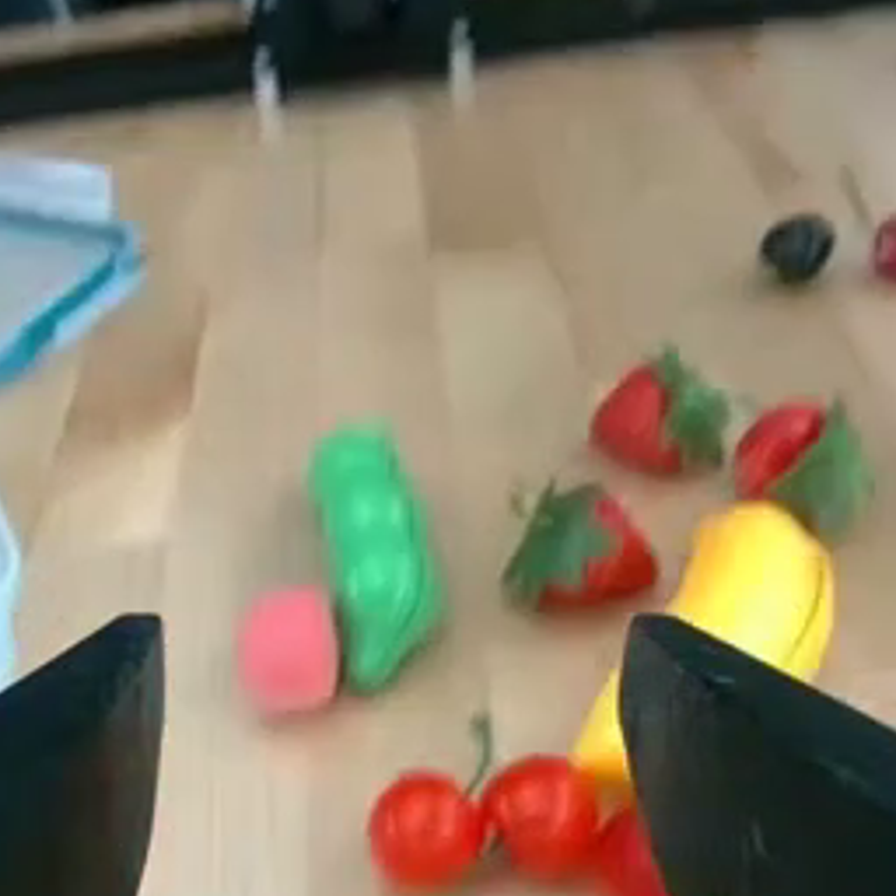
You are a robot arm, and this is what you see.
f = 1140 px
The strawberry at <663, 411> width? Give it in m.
0.038
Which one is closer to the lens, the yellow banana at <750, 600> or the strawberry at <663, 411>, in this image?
yellow banana
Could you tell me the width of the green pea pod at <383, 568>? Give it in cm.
2.7
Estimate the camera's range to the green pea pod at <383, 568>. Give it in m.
0.300
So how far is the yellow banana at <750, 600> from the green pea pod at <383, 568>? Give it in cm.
9.1
